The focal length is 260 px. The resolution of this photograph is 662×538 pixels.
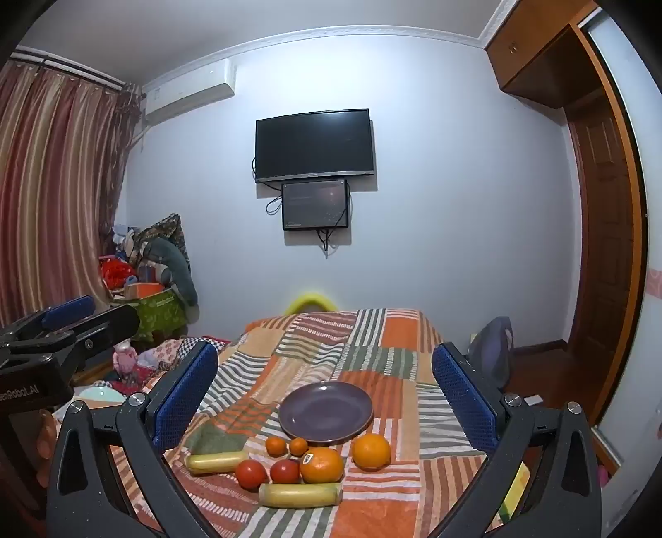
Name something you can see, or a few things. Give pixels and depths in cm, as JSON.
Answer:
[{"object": "sticker", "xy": [308, 458], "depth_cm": 30.4}, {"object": "dark chair", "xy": [492, 352], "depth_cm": 123.5}, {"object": "empty purple plate", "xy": [326, 411], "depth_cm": 48.3}]

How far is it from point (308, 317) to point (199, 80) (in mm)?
1869

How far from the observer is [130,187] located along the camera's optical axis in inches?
66.12

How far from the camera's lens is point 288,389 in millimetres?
555

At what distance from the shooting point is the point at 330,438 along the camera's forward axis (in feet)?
1.273

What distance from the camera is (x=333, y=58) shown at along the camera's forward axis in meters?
1.319

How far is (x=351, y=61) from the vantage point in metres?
1.307

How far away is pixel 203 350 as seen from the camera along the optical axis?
0.101 m

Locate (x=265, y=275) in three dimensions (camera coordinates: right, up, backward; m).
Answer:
(-0.383, -0.006, -1.637)

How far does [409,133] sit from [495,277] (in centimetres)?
109.8

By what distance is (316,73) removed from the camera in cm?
135.8

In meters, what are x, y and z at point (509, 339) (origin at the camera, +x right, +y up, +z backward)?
(1.126, -0.395, -1.221)

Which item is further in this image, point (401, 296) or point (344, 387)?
point (401, 296)

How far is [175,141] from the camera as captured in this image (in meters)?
1.566

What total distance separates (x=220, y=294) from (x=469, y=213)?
5.774ft

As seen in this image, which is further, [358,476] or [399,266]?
[399,266]

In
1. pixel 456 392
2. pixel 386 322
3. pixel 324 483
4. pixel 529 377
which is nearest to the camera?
pixel 456 392

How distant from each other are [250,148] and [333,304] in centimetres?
117.2
